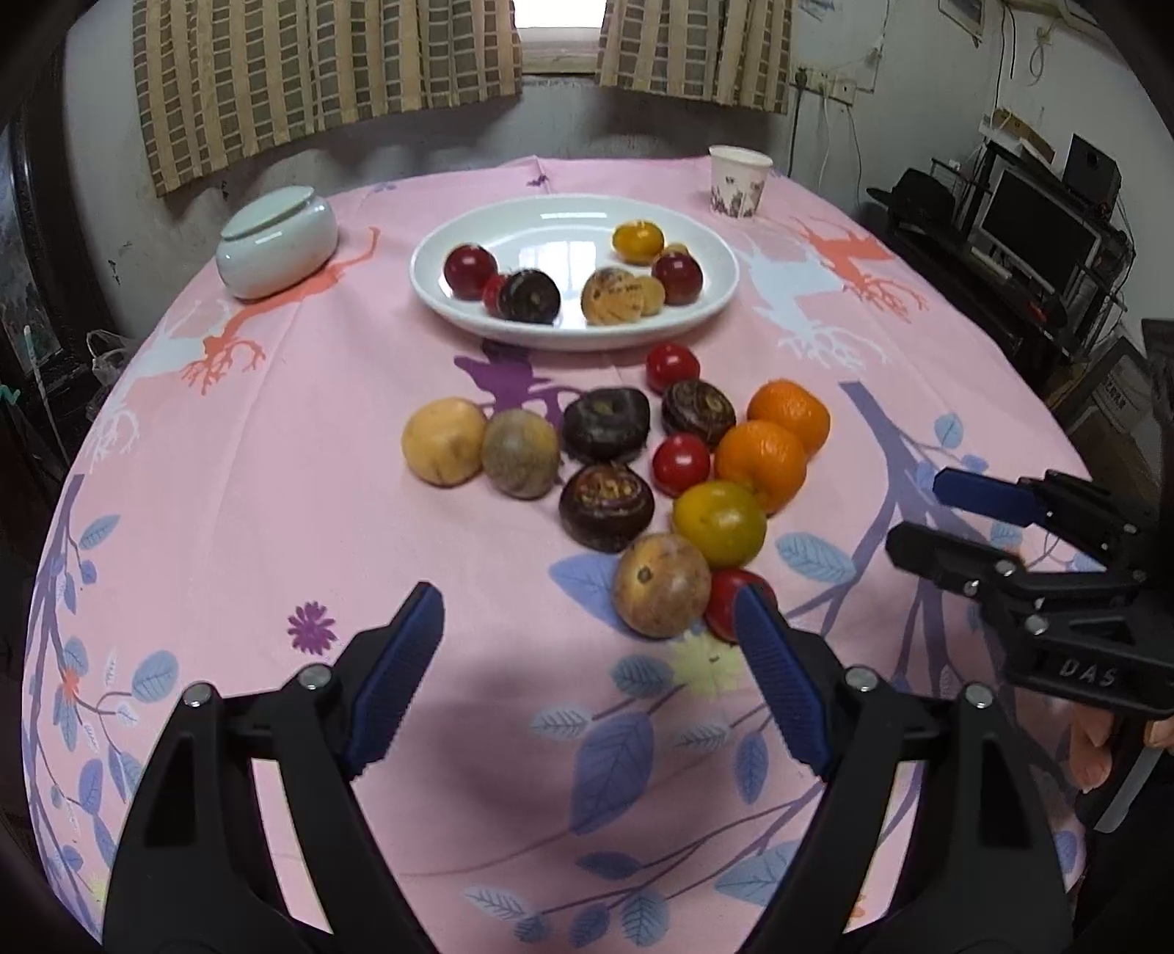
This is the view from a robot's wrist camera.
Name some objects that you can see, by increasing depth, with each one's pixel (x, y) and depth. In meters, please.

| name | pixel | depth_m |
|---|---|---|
| brown passion fruit | [662, 583] | 0.161 |
| red cherry tomato | [726, 585] | 0.169 |
| yellow cherry tomato | [723, 519] | 0.177 |
| dark brown water chestnut | [603, 508] | 0.193 |
| yellow potato | [442, 443] | 0.204 |
| red cherry tomato | [682, 461] | 0.209 |
| dark brown water chestnut | [602, 425] | 0.220 |
| dark brown water chestnut | [695, 406] | 0.228 |
| red cherry tomato | [667, 364] | 0.251 |
| dark brown water chestnut | [526, 296] | 0.265 |
| red cherry tomato | [492, 287] | 0.283 |
| red cherry tomato | [467, 268] | 0.291 |
| red cherry tomato | [681, 276] | 0.295 |
| white ceramic jar | [278, 240] | 0.310 |
| yellow cherry tomato | [636, 242] | 0.333 |
| white plate | [568, 238] | 0.379 |
| white paper cup | [739, 175] | 0.392 |

